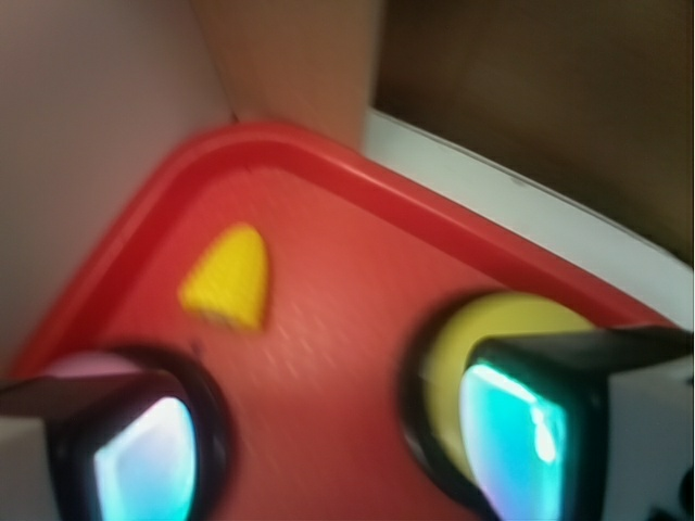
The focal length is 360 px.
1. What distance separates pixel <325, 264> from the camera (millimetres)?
around 164 millimetres
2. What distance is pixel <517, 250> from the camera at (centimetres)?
around 14.8 centimetres
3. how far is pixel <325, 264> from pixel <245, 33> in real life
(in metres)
around 0.099 metres
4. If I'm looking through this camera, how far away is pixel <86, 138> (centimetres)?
around 12.6 centimetres
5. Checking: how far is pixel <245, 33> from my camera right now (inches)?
around 5.2 inches
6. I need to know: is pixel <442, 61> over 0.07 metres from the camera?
yes
